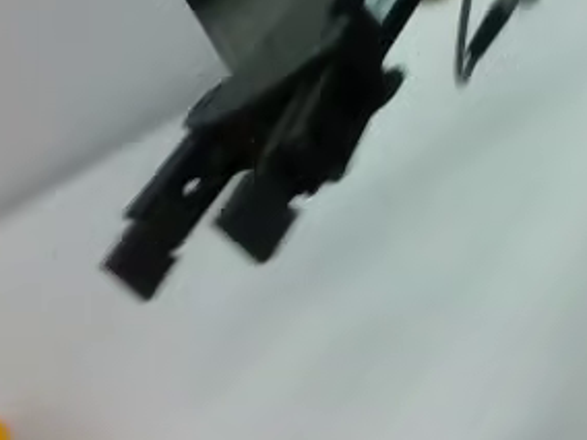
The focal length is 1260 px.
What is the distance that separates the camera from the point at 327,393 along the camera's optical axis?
524mm

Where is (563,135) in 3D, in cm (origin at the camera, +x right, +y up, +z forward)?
(13.1, 4.1, 60.8)

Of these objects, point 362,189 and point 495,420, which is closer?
point 495,420

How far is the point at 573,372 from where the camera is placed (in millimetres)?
471

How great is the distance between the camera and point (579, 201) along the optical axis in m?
0.556

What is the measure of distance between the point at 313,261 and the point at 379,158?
0.278ft

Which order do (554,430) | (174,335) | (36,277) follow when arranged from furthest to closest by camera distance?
(36,277) → (174,335) → (554,430)

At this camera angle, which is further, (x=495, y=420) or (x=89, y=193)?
(x=89, y=193)

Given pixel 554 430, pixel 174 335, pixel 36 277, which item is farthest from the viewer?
pixel 36 277

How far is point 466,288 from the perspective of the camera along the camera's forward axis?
1.777 feet

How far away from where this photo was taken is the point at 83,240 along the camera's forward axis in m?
0.742

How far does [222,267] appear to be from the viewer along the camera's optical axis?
644mm

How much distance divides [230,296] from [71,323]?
99 mm

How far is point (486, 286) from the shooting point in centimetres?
53.6

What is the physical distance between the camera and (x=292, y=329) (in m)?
0.571

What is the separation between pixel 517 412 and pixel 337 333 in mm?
110

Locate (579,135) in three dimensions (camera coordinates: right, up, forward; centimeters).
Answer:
(13.7, 4.1, 60.1)

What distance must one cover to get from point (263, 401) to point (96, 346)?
0.430ft

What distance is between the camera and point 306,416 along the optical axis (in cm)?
51.7

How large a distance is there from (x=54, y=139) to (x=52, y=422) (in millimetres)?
196

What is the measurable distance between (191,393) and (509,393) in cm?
15.5

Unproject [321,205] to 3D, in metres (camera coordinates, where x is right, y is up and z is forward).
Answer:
(0.014, 0.007, 0.651)
